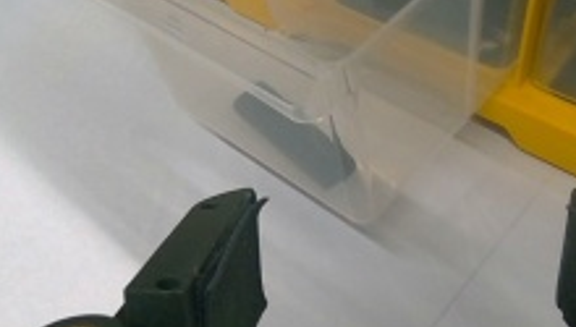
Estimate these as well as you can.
The drawer near (310, 61) lies at roughly 15cm from the camera.
The point at (509, 85) lies at roughly 24cm from the camera.
The point at (229, 299) lies at roughly 9cm from the camera.
The point at (79, 205) lies at roughly 27cm from the camera.
The point at (281, 121) lies at roughly 20cm from the camera.
The point at (163, 100) lies at roughly 31cm from the camera.
The point at (179, 296) has a depth from the camera of 7cm.
